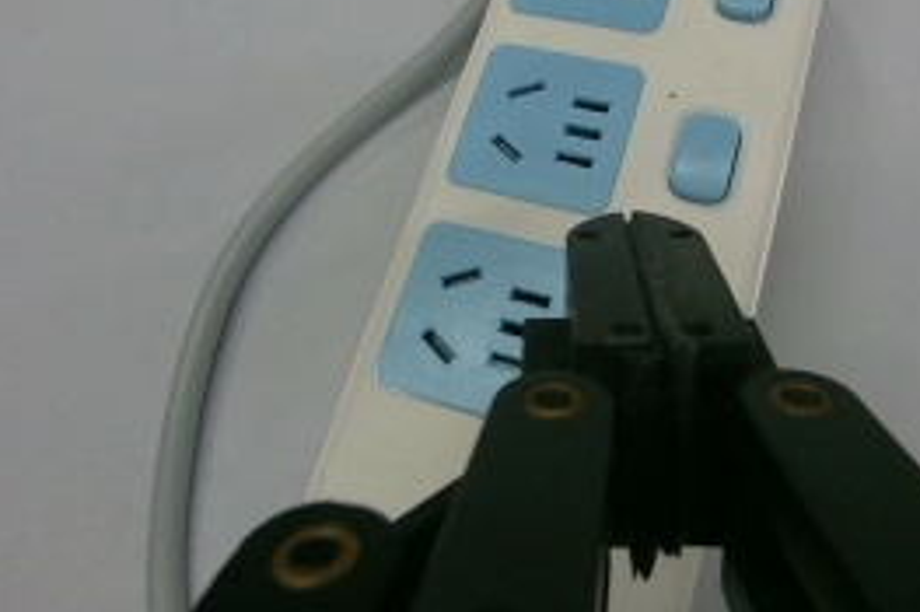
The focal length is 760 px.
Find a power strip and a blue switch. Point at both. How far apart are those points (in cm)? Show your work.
Power strip: at (634, 71), depth ≈ 15.7 cm
Blue switch: at (704, 169), depth ≈ 14.6 cm
Difference in the image plane ≈ 2.4 cm
Depth difference = 15.7 - 14.6 = 1.1 cm
Distance = √(difference in the image plane² + depth difference²) = √(2.4² + 1.1²) = 2.6 cm
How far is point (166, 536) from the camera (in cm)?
16.3
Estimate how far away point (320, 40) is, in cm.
20.9
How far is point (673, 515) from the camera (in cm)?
7.9
